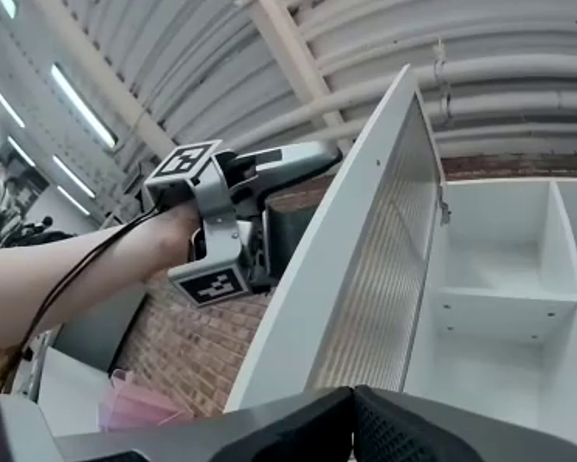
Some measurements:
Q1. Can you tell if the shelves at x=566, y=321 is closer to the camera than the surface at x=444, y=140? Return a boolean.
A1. True

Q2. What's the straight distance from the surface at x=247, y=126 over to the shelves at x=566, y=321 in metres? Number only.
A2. 2.32

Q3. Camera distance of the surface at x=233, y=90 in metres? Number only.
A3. 1.87

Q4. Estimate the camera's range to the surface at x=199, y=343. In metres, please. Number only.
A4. 1.25

